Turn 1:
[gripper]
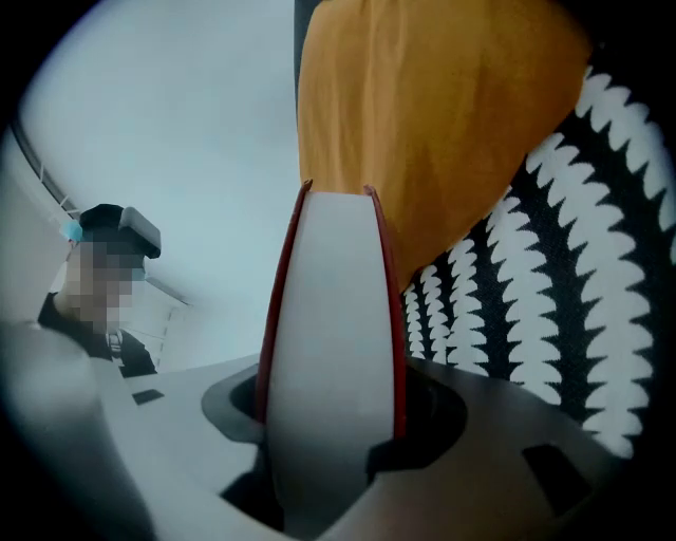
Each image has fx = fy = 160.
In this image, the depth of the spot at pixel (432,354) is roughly 18.5 centimetres.
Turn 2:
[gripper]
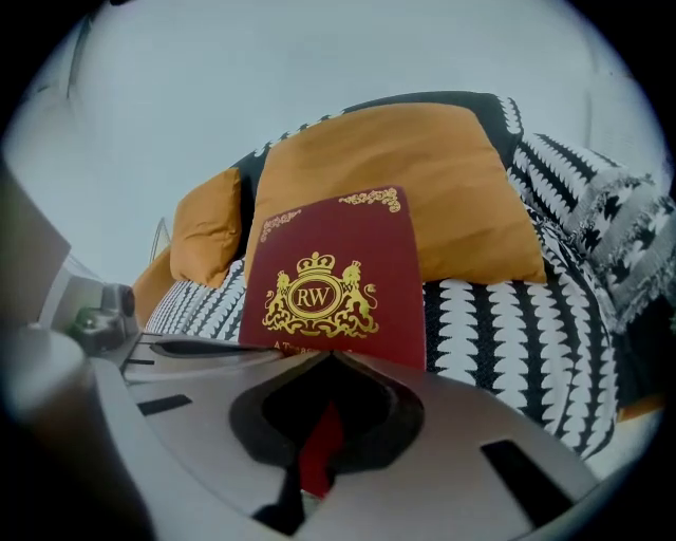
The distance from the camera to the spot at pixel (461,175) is 14.3 centimetres.
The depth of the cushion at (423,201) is 15.4 centimetres.
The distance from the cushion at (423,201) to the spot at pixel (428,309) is 12.3 centimetres.
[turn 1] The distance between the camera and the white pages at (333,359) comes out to 6.8 centimetres.
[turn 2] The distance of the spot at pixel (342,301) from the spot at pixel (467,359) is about 14.6 centimetres.
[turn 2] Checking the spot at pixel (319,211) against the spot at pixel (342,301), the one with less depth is the spot at pixel (342,301).
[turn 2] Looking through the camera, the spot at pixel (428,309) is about 17.1 centimetres away.
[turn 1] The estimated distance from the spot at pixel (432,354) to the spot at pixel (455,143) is 23.3 centimetres.
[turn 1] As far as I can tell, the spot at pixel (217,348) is 150.6 centimetres from the camera.
